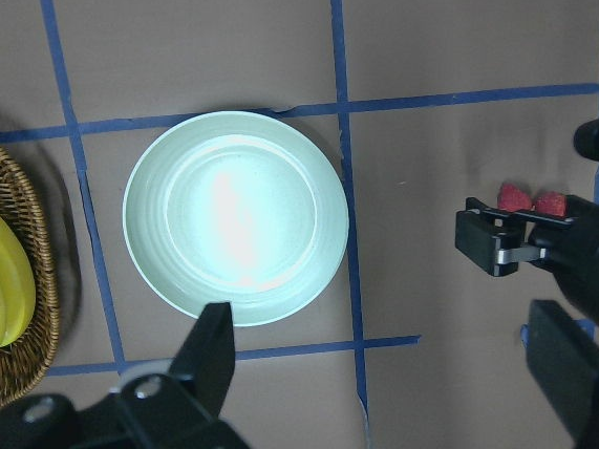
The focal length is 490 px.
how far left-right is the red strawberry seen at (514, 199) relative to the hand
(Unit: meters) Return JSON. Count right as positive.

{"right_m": 0.136}

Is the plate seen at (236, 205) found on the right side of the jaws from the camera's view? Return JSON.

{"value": false}

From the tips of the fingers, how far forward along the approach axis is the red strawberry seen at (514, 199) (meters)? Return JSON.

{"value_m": 0.288}

